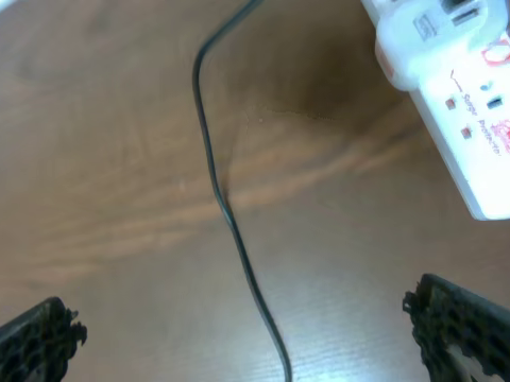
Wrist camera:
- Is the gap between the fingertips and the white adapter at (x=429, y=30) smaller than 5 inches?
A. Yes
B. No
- B.
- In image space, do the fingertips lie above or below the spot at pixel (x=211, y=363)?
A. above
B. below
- A.
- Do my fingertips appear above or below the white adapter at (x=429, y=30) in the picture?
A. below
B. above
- A.
